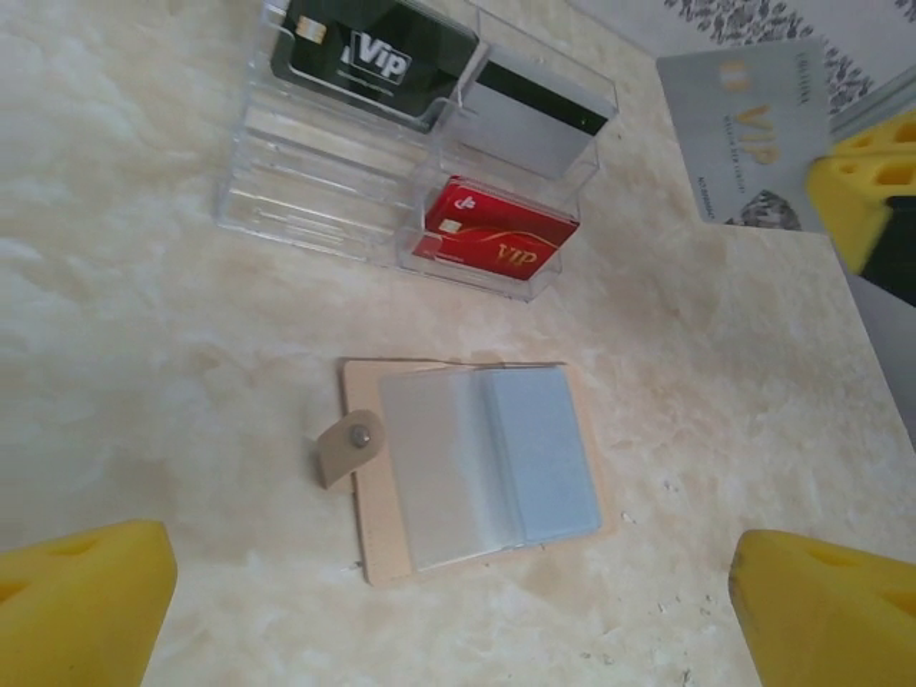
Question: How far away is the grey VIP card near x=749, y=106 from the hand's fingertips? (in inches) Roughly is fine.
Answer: The grey VIP card near x=749, y=106 sits 7 inches from the gripper's fingertips.

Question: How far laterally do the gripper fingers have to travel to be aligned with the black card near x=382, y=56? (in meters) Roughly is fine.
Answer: The left/right gap between the gripper fingers and the black card near x=382, y=56 measures 0.03 meters left.

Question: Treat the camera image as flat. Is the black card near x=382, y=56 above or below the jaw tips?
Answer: The black card near x=382, y=56 appears above the jaw tips in the camera image.

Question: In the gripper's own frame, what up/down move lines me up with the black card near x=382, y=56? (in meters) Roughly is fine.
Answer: The gripper's vertical error to the black card near x=382, y=56, expressed in its own frame, is 0.08 meters up.

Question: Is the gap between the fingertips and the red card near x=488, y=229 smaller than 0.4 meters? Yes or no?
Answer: Yes.

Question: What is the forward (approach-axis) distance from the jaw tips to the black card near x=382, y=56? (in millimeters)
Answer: In the pointing direction, the distance still to close between the jaws and the black card near x=382, y=56 is 227 millimeters.

